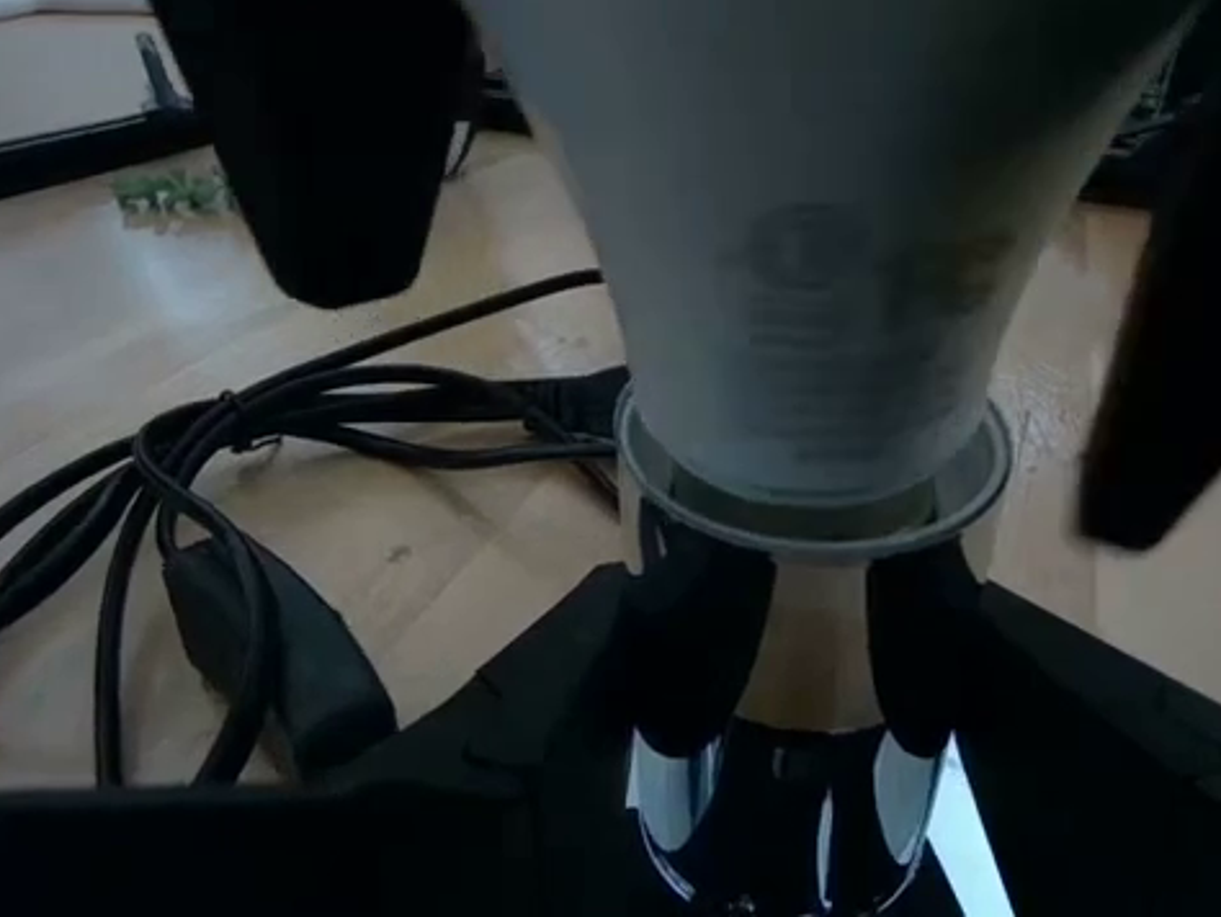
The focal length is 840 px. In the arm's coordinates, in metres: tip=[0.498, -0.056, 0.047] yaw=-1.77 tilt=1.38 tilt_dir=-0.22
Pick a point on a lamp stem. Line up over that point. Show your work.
Lamp stem: pixel (799, 763)
Going straight down, the gripper lands at: (754, 832)
Gap right in the picture ≈ -0.001 m
Gap up in the picture ≈ -0.023 m (measured in the arm's xy plane; from this camera angle, the point appears above the landing spot)
Picture right, in the arm's axes = (cos(yaw), sin(yaw)) = (cos(-1.77), sin(-1.77)) = (-0.198, -0.980)
Picture up, in the arm's axes = (-sin(yaw), cos(yaw)) = (0.980, -0.198)
Move = gap right × picture right + gap up × picture up = -0.001 × (-0.198, -0.980) + (-0.023) × (0.980, -0.198) = (-0.022, 0.006) m
Goal = tip + move = (0.498, -0.056) + (-0.022, 0.006) = (0.476, -0.050) m
Distance to move = √((-0.022)² + 0.006²) = 0.023 m
Already lined up (within 0.02 m)? 0.023 ≥ 0.02, so no
